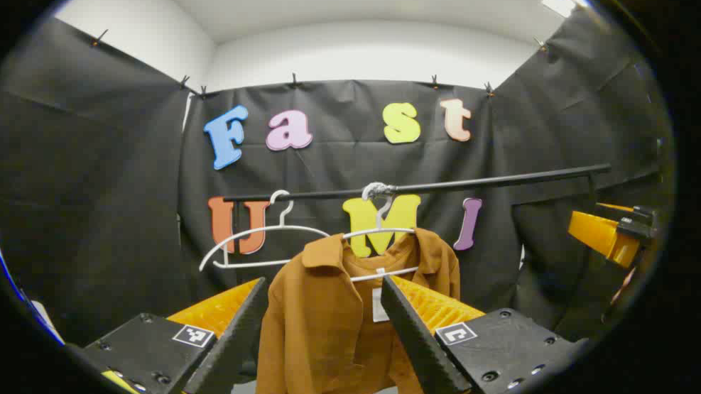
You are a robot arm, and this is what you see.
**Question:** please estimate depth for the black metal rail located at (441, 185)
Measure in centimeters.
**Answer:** about 32.5 cm

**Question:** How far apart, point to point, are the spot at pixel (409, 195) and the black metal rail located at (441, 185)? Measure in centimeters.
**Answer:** about 55.9 cm

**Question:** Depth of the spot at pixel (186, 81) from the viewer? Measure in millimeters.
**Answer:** about 909 mm

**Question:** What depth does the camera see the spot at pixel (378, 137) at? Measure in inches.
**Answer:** about 36.8 in

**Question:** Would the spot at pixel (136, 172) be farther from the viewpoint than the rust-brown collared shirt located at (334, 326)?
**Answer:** yes

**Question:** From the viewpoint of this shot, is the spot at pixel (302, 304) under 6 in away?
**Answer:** no

